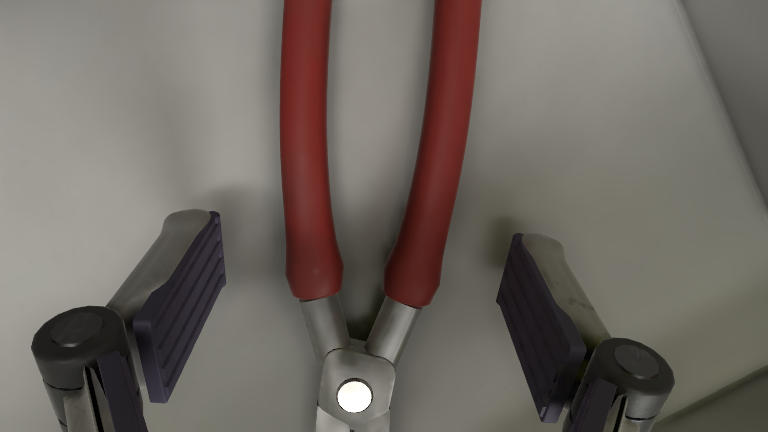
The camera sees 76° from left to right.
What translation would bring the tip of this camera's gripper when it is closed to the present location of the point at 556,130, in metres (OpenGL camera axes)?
(0.058, 0.041, -0.016)

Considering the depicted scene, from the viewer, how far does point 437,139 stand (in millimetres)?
137

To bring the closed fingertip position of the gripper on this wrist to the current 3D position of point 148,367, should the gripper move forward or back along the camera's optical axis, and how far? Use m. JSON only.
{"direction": "back", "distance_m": 0.035}

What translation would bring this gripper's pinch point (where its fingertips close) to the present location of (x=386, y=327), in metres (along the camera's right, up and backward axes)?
(0.006, -0.019, -0.013)

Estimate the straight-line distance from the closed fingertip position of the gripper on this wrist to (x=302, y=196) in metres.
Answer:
0.03

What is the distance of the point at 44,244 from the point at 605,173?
0.581 ft

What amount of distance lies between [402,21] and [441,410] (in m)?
0.13

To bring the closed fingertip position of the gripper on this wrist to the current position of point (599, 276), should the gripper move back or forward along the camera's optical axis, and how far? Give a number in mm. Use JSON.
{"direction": "forward", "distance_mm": 26}

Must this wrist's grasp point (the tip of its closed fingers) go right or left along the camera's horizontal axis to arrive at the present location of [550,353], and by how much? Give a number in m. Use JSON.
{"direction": "right", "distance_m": 0.042}

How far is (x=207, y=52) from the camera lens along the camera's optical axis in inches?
5.64

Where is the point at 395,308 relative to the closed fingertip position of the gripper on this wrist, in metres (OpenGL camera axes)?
(0.009, -0.013, -0.012)

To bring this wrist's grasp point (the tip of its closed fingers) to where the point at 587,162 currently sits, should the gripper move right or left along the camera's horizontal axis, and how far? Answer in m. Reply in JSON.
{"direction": "right", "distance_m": 0.069}

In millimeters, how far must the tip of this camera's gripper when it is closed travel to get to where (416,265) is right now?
16

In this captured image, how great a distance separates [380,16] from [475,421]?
0.448 ft

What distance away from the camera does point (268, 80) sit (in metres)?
0.14

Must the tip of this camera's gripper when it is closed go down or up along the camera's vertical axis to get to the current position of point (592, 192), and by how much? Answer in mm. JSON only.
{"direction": "up", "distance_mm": 22}

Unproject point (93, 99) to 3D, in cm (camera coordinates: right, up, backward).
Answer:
(-8.6, 3.4, -14.5)

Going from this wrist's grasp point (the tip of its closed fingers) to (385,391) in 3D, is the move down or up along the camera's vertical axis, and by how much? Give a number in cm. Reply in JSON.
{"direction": "down", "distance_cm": 4.0}

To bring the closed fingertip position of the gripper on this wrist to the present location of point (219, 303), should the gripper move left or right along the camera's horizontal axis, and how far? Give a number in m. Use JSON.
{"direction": "left", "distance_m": 0.048}

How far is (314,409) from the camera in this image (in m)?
0.17
